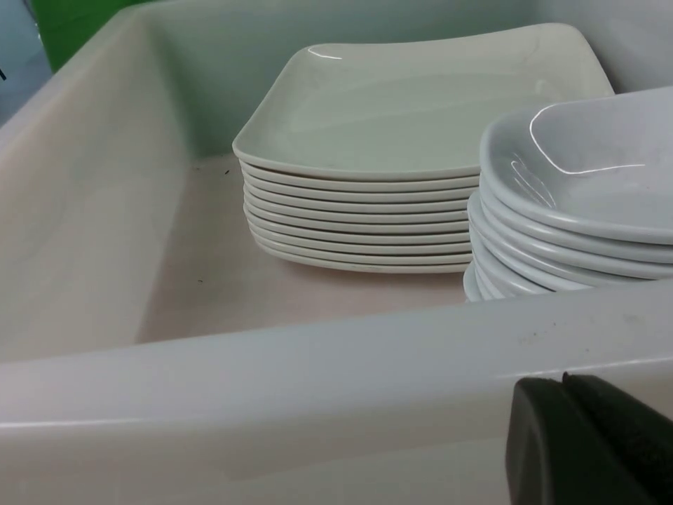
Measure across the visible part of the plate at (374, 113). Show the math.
Real span ≈ 23.5 cm
Edge pixels: (246, 124), (612, 90)
Apparent span = √((612 - 246)² + (124 - 90)²) = 368 px
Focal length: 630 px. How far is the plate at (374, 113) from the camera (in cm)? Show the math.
Distance from the camera = focal length × real span / apparent span = 630 × 23.5 / 368 = 40.2 cm
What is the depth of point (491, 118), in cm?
41.8
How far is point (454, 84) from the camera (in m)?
0.470
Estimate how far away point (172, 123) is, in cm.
56.5
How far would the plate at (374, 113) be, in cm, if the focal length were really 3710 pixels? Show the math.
Distance from the camera = focal length × real span / apparent span = 3710 × 23.5 / 368 = 236.9 cm
